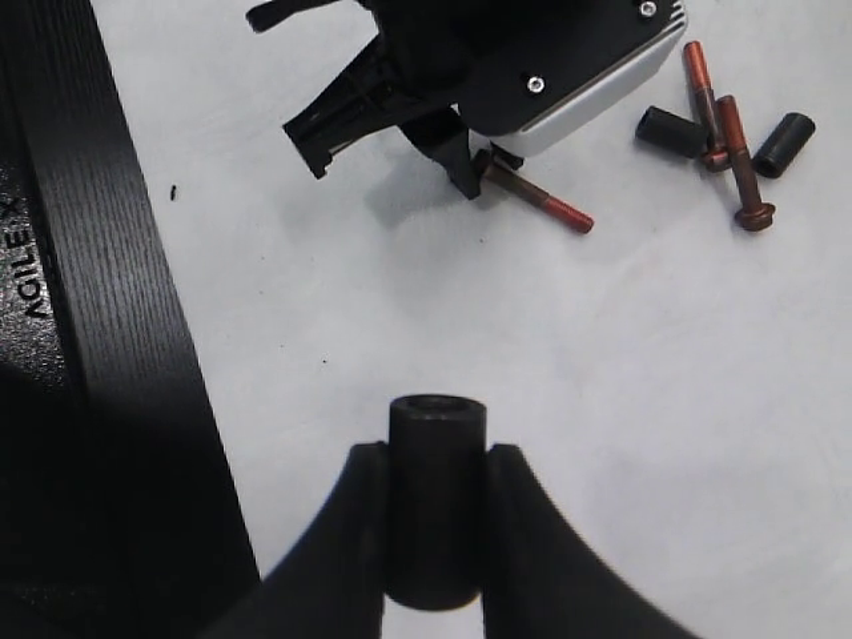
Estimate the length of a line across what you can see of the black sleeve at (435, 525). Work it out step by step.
True size ≈ 3.4 cm
Edges: (434, 610), (438, 396)
Size in the image = √((438 - 434)² + (610 - 396)²) = 214 px
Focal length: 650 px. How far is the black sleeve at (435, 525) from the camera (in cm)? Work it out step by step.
Distance from the camera = focal length · true size / size in the image = 650 · 3.4 / 214 = 10.3 cm
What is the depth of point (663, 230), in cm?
36.5
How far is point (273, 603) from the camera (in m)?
0.071
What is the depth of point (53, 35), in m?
0.355
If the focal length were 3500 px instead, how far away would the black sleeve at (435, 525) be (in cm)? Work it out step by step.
Distance from the camera = focal length · true size / size in the image = 3500 · 3.4 / 214 = 55.6 cm
